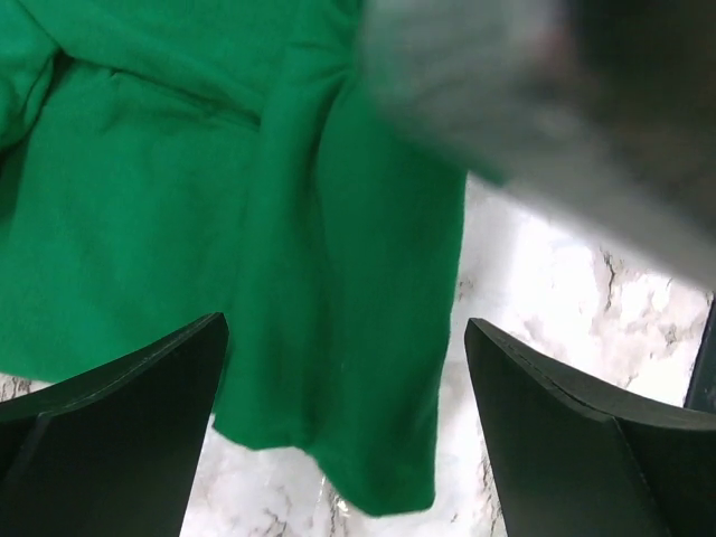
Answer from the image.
What's the camera depth reading for the spot at x=483, y=189? Tell me briefly. It's 7.9 inches away.
Quick one: depth of the spot at x=160, y=422? Tell me briefly. Roughly 4.0 inches from the viewpoint.
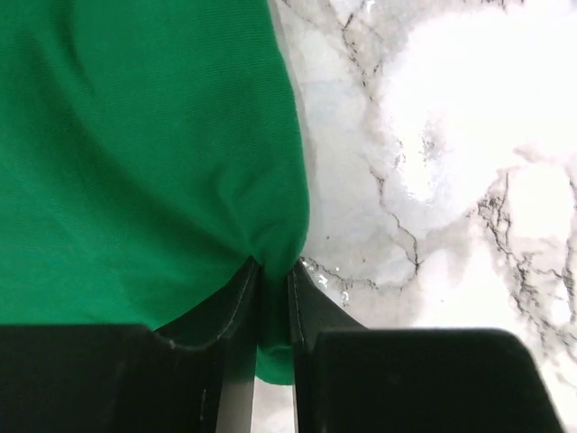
What's the camera depth reading for the spot at x=506, y=124? Tell me briefly. It's 5.3 inches away.
Quick one: depth of the spot at x=509, y=206? Tell me briefly. Roughly 5.8 inches from the viewpoint.
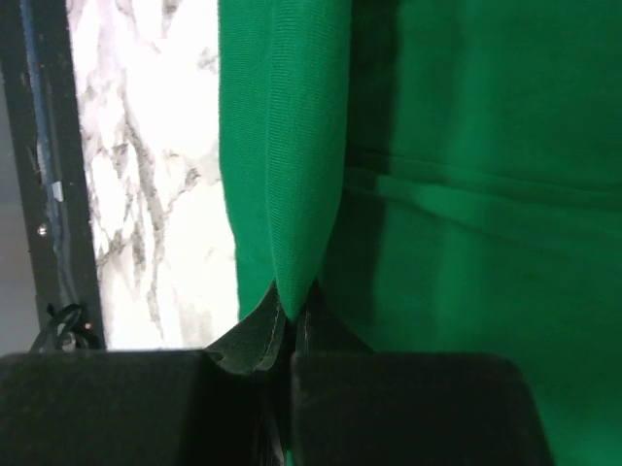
What's the camera depth reading for the spot at x=524, y=169? Tell me briefly. It's 4.3 inches away.
Quick one: depth of the spot at x=201, y=188? Tell me briefly. Roughly 8.1 inches from the viewpoint.
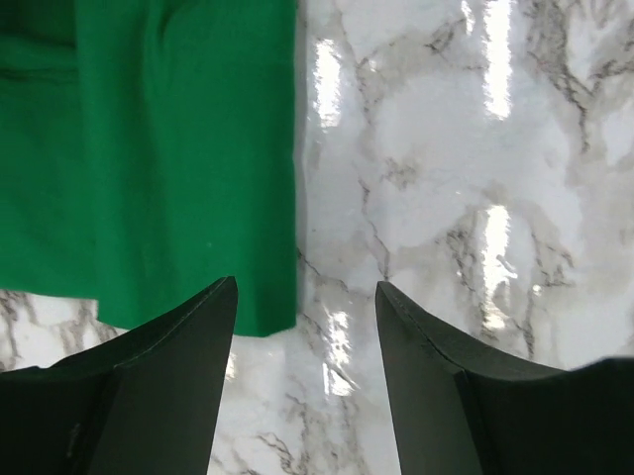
What's the camera depth reading for the spot at x=493, y=144? Tell me briefly. It's 6.9 inches away.
Quick one: depth of the spot at x=105, y=140? Tell me briefly. Roughly 7.1 inches from the viewpoint.
